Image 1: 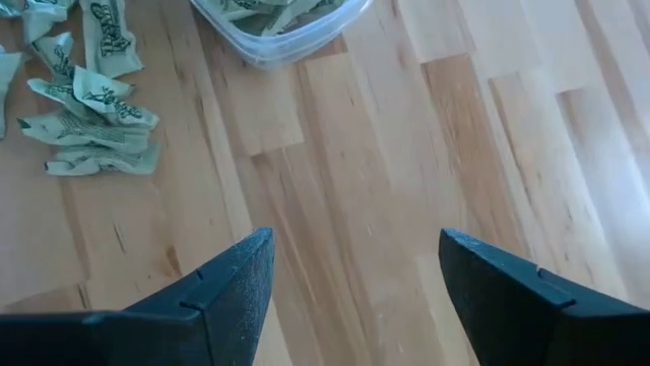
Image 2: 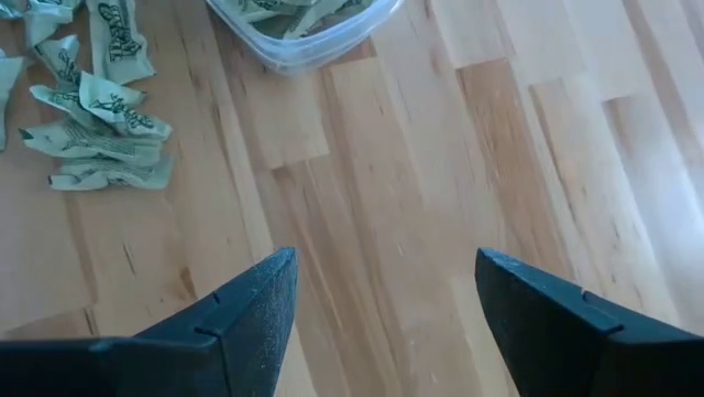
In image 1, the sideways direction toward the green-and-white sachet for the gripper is left.
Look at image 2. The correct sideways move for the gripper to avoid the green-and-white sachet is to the right.
